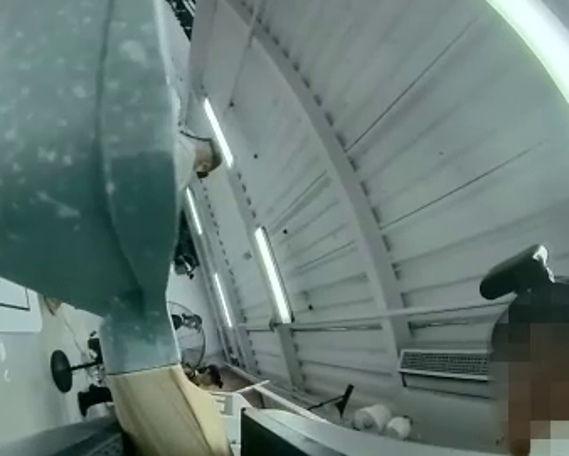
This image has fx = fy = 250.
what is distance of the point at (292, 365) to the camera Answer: Approx. 3.409 m.
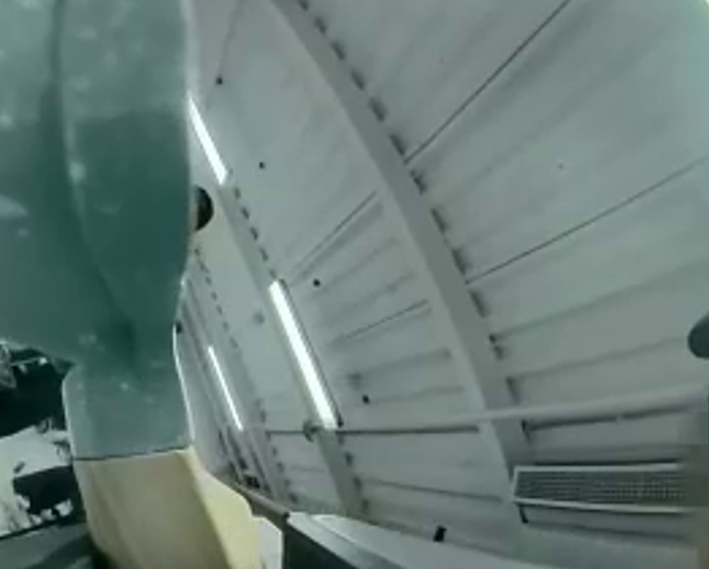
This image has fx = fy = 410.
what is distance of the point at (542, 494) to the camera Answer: Approx. 1.730 m.
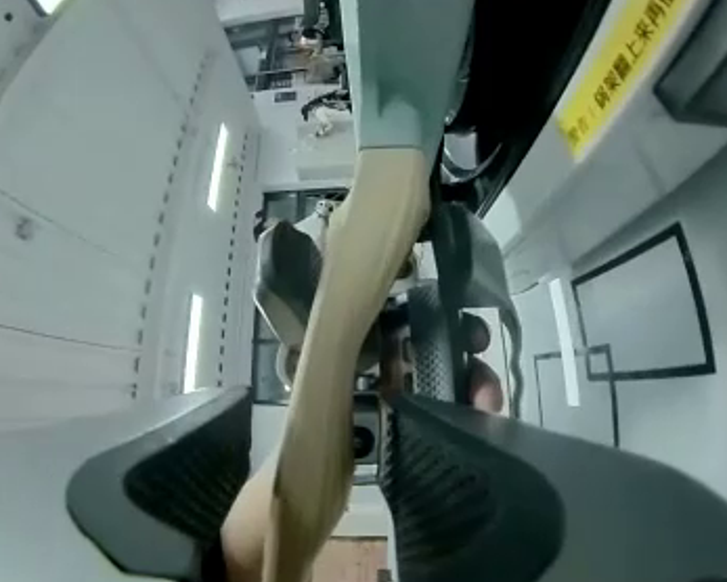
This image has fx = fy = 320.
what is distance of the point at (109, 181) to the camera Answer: Approx. 1.858 m.
